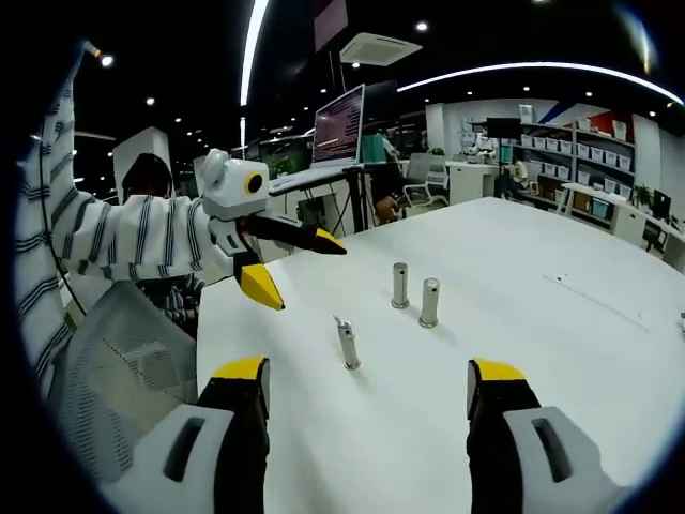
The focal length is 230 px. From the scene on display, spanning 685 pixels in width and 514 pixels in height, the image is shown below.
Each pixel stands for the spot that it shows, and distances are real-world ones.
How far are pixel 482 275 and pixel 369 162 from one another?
1620 mm

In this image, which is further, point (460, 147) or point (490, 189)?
point (460, 147)

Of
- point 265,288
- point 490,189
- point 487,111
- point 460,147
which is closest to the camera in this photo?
point 265,288

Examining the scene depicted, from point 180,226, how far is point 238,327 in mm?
177

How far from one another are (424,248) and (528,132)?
17.333ft

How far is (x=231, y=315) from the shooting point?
341 millimetres

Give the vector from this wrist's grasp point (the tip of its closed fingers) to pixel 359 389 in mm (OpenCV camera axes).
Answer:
(-1, 70, 84)

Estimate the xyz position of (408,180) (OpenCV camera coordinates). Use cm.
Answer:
(58.6, -90.8, 236.9)

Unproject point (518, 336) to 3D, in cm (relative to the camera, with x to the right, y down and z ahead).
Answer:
(21.2, 9.7, 22.7)

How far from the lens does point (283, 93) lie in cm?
367.5

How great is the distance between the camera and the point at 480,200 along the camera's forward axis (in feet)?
2.820

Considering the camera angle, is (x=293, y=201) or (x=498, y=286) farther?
(x=293, y=201)

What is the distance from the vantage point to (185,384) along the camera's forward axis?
0.211 meters

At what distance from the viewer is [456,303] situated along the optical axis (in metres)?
0.312

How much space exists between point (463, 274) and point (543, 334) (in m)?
0.187

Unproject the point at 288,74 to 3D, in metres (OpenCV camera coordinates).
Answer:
(-1.253, -3.489, 2.999)

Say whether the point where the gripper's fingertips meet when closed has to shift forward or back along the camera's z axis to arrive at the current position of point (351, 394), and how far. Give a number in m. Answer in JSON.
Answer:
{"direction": "forward", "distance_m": 0.078}

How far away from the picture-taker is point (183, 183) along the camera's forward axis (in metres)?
4.357

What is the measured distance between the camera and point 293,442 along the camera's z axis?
15.5 cm

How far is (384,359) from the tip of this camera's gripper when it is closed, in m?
0.130

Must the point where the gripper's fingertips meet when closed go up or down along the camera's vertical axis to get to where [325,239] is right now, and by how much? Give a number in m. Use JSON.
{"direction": "up", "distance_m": 0.091}

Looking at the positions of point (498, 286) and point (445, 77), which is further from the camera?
point (445, 77)

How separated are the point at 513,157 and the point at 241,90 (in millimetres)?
5079

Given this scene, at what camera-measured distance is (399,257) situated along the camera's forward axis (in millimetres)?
465

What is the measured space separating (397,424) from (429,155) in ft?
9.001

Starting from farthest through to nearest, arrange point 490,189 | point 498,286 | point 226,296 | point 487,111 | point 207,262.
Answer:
point 487,111, point 490,189, point 226,296, point 498,286, point 207,262

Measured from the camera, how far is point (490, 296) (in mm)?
312
